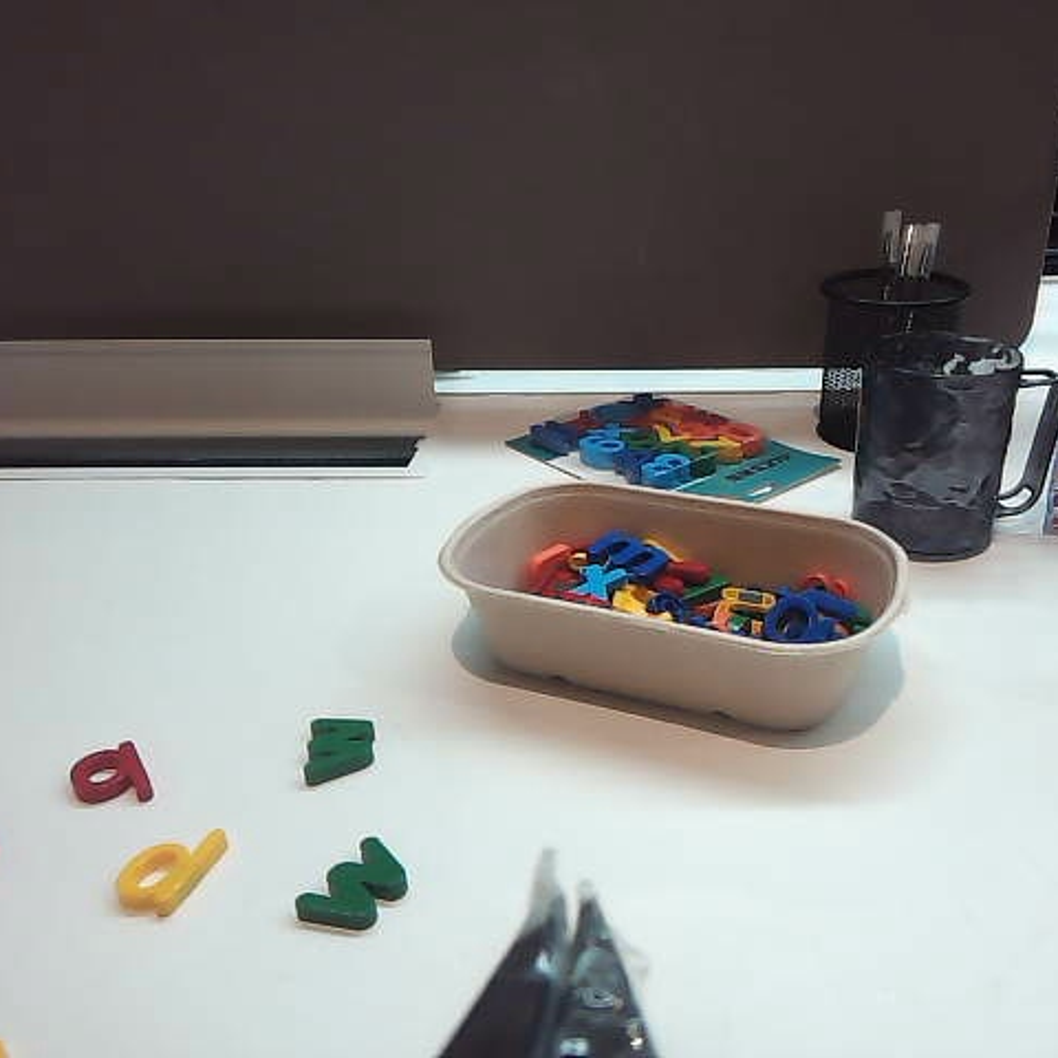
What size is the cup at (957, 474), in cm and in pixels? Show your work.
Real size ~ 11.3 cm
Edges: (950, 559), (969, 337)
Apparent size = sqrt((969 - 950)**2 + (559 - 337)**2) = 223 px
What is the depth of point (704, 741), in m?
0.375
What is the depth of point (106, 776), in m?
0.359
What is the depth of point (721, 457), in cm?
60.7
